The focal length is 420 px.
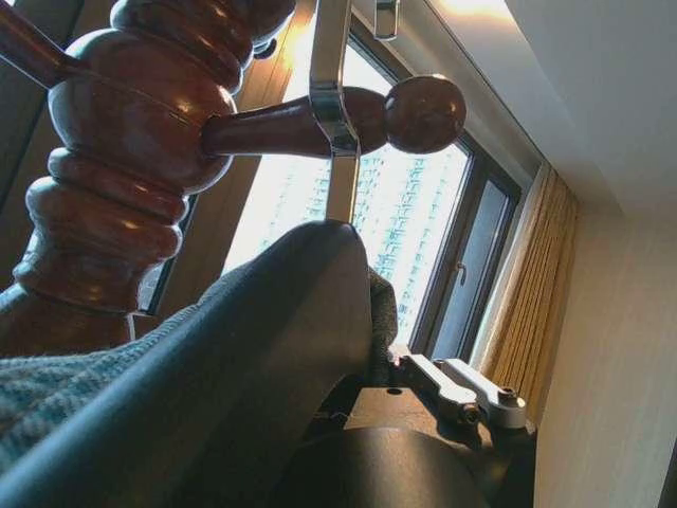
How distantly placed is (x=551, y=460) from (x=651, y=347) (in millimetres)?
761

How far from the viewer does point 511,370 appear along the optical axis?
7.018ft

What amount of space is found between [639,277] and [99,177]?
258.8 cm

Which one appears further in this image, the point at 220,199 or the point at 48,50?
the point at 220,199

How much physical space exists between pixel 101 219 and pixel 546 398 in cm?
260.3

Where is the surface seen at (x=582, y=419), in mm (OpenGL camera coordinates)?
(1288, -821, -2106)

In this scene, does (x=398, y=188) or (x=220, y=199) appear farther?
(x=398, y=188)

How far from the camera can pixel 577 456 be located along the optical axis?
2070 millimetres

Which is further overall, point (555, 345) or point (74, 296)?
point (555, 345)

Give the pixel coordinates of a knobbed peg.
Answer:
(349, 118)

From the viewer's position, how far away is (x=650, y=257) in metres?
2.118

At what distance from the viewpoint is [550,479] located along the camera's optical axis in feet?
6.970

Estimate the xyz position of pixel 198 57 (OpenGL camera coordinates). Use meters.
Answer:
(-0.062, 0.094, -0.190)

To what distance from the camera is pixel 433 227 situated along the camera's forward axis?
2.095 meters

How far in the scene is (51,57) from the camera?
0.590 feet

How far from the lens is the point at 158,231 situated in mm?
199

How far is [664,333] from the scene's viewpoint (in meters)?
1.974

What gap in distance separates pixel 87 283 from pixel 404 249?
6.203 feet
